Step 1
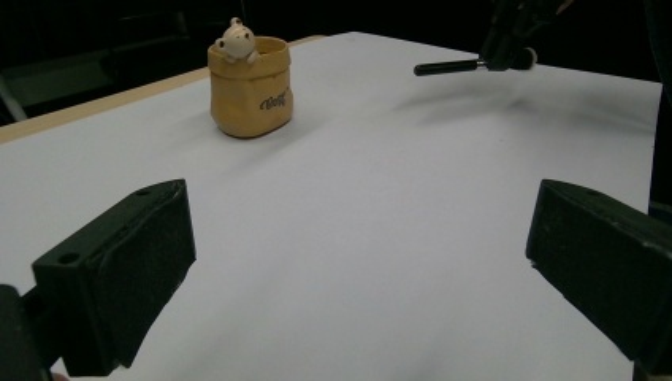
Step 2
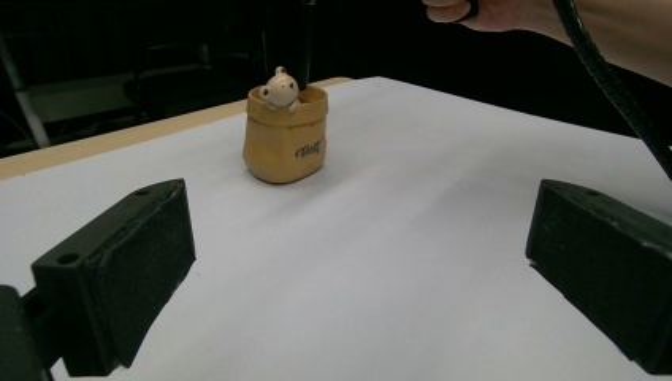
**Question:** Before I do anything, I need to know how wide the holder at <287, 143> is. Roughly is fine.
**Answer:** Approximately 7 cm.

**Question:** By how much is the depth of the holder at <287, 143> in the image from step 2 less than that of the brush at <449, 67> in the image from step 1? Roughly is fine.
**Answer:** 6 cm.

